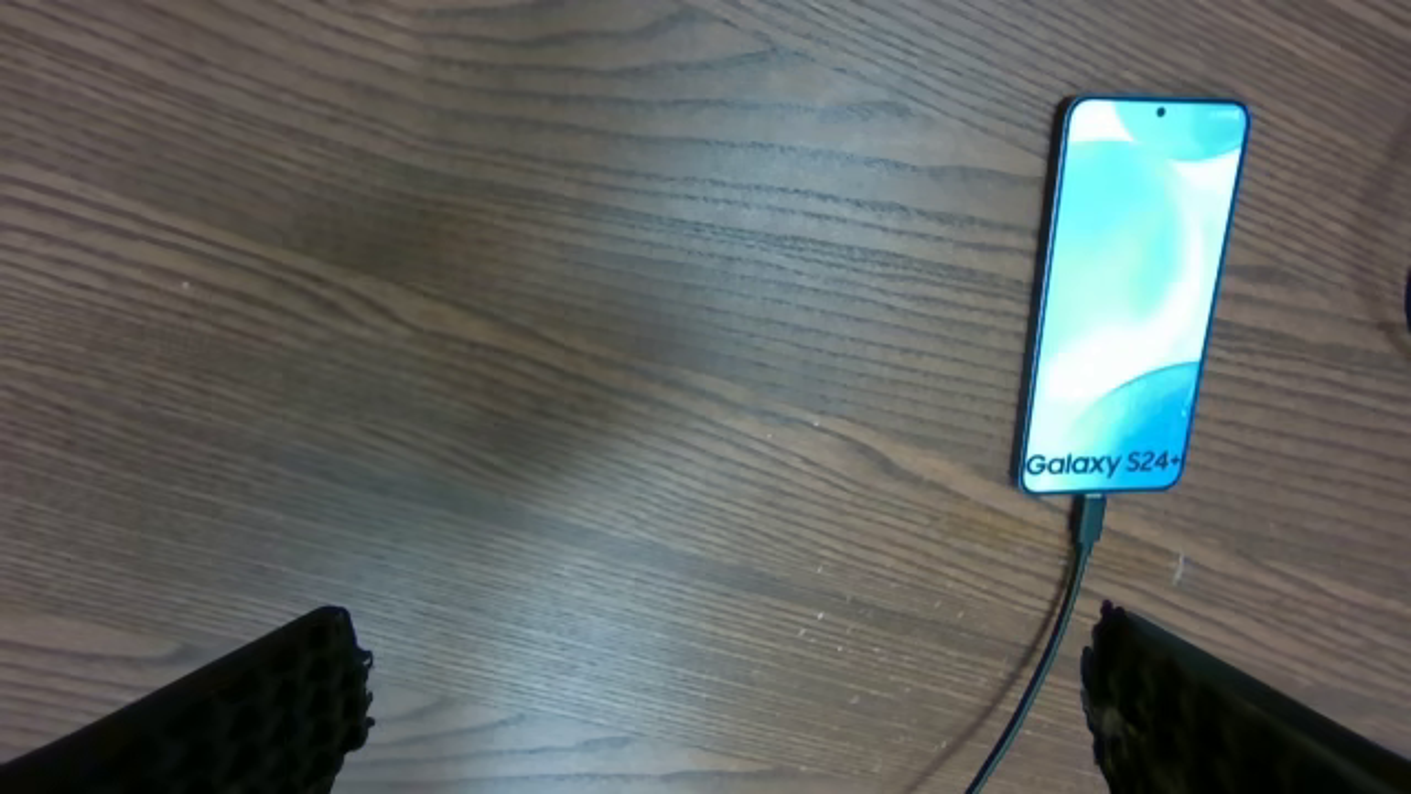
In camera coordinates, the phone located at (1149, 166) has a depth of 27.0 cm.
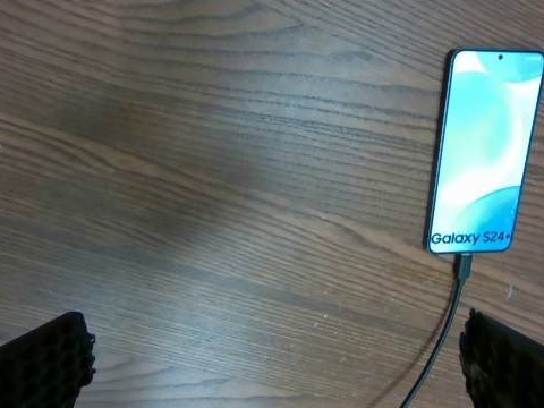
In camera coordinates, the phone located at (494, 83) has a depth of 27.0 cm.
